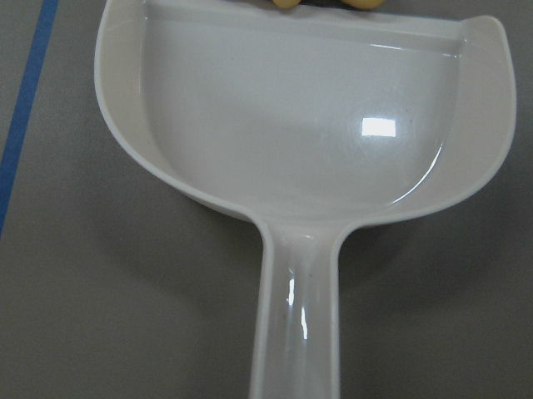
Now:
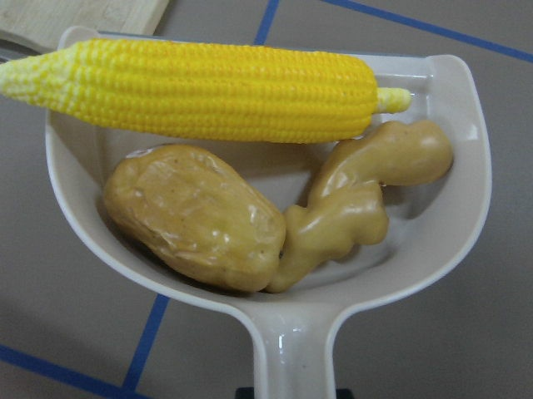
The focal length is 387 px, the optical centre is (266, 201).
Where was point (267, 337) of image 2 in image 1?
moved
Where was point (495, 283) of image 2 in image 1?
[435, 281]
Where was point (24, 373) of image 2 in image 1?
out of view
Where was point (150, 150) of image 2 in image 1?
out of view
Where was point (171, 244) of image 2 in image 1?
out of view
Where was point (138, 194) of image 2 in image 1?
out of view
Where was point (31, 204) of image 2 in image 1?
out of view
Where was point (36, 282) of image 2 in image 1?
out of view
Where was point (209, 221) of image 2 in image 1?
out of view
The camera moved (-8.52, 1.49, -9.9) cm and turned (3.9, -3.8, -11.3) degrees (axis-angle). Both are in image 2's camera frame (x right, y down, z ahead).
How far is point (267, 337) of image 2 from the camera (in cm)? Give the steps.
In image 1: it moved, so can't triangulate
Depth by eye ≈ 14.5 cm
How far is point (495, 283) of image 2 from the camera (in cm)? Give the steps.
In image 1: (435, 281)
Lens distortion: small
Corrected for the turn = (435, 281) rotated by (-3.9, 3.8, 11.3) degrees = (447, 348)
Disparity in y = 348 - 283 = 65 px
Pixels from centre = 348 - 201 = 147 px
Depth = (focal length * move down - pixels from centre * move ahead) / disparity = (387 * 1.49 - 147 * (-9.9)) / 65 = (576.63 - (-1455.3)) / 65 = 2031.93 / 65 = 31.3 cm
